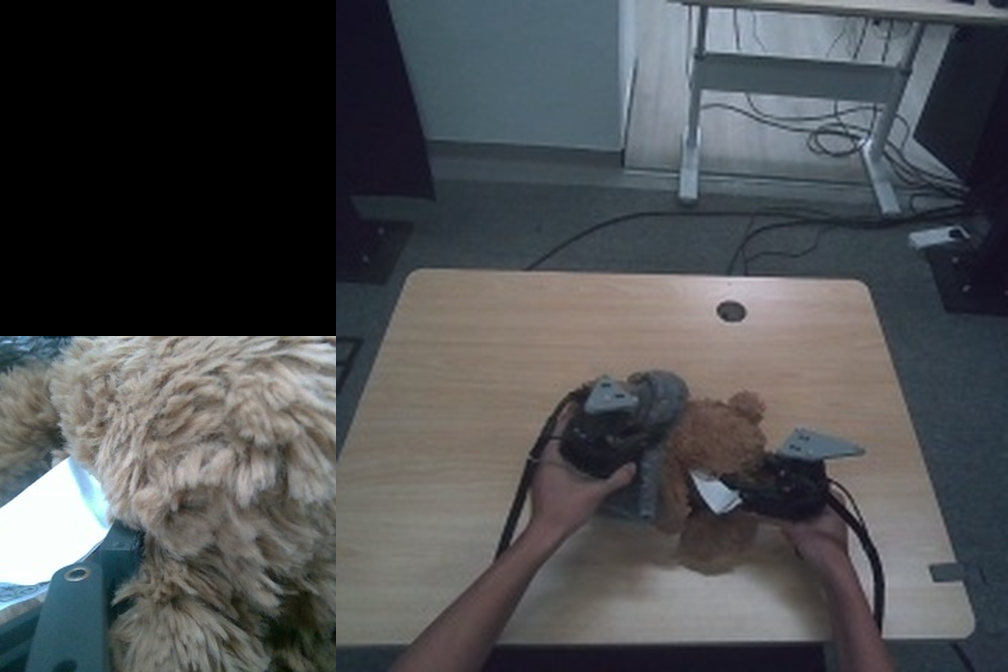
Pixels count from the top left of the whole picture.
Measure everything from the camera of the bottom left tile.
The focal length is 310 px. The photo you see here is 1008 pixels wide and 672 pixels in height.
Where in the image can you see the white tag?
(16, 546)

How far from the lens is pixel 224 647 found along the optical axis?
65mm

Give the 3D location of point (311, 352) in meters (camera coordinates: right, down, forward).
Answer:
(0.029, -0.031, 0.059)

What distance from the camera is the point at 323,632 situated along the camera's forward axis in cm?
6.6

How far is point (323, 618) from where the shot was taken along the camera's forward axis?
6.5 cm

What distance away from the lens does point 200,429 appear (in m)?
0.07

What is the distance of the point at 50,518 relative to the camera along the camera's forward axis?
0.11m

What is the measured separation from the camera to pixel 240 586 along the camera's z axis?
0.07m

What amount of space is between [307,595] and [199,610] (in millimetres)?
24

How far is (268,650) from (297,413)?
2.08 inches

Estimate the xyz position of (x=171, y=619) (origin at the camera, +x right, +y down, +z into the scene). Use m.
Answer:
(0.001, 0.026, 0.068)

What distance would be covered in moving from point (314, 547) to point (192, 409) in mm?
40

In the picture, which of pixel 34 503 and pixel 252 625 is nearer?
pixel 252 625

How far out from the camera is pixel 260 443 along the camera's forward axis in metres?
0.06

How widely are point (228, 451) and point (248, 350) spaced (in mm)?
22

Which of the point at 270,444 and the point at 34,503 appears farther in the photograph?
the point at 34,503

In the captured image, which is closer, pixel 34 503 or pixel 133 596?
pixel 133 596

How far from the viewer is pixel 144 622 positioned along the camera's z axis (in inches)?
2.74
